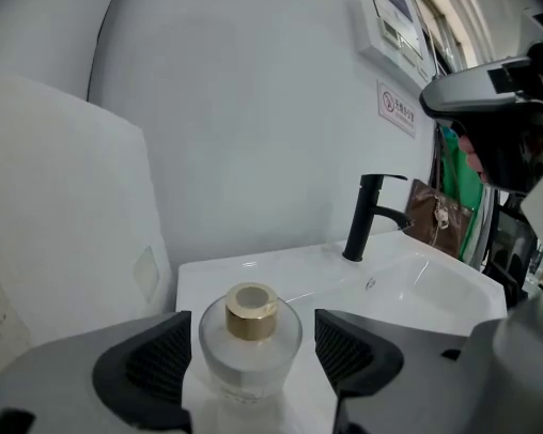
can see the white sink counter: Yes.
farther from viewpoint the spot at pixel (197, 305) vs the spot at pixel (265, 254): The spot at pixel (265, 254).
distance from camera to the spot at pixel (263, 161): 294 mm.
